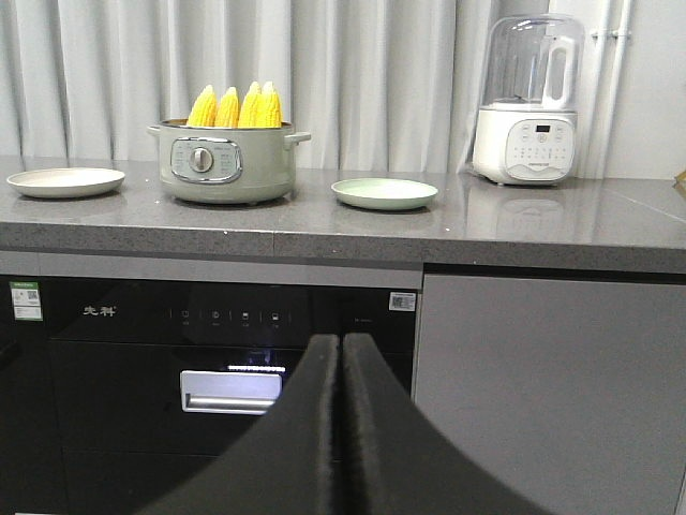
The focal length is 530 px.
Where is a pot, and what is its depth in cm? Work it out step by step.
Pixel: (212, 165)
Edges: (159, 160), (294, 164)
Apparent span = √((294 - 159)² + (164 - 160)²) = 135 px
Actual span ≈ 23.6 cm
Distance from the camera = focal length × actual span / apparent span = 530 × 23.6 / 135 = 92.7 cm
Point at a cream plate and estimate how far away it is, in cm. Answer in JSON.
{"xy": [68, 177], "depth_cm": 107.6}
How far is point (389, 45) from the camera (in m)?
1.32
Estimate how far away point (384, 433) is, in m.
0.08
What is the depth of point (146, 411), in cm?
93.8
